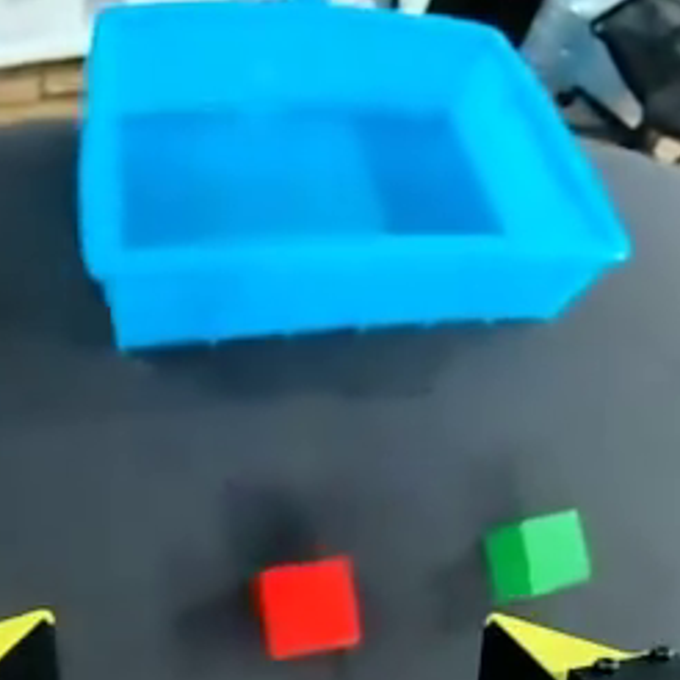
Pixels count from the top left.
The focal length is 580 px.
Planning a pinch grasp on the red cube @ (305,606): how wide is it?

3.4 cm

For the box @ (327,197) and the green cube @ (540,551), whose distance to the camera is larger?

the box

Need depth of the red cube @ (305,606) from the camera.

18.8 cm

